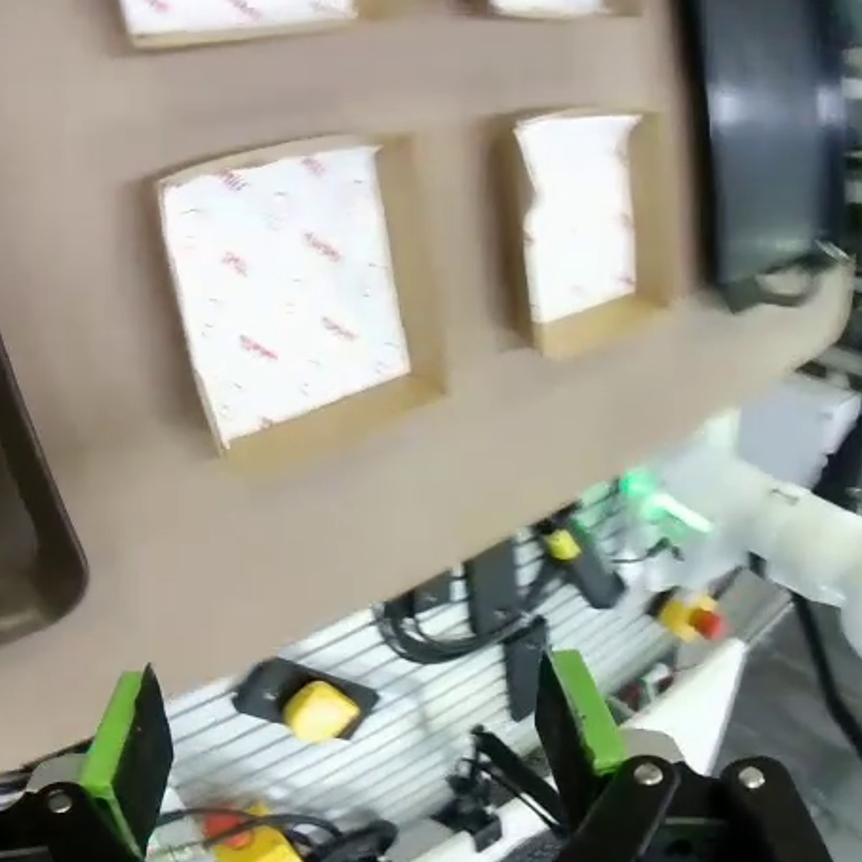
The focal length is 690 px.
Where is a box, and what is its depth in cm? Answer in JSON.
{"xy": [299, 254], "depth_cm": 33.2}
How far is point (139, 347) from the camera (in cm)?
30.7
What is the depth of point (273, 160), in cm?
30.3
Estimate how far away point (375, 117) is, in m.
0.325
